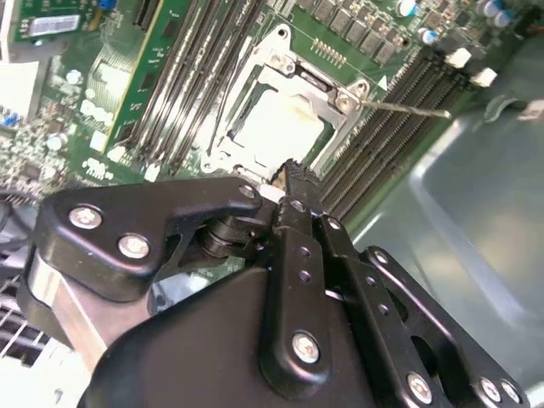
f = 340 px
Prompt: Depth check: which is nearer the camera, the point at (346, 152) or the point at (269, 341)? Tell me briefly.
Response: The point at (269, 341).

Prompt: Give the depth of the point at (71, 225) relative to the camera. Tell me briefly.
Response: Close to 2.6 inches.

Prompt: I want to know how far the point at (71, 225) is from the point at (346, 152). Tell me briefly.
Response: I get 7.2 inches.

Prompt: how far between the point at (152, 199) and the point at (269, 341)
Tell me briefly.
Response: Around 1.8 inches.

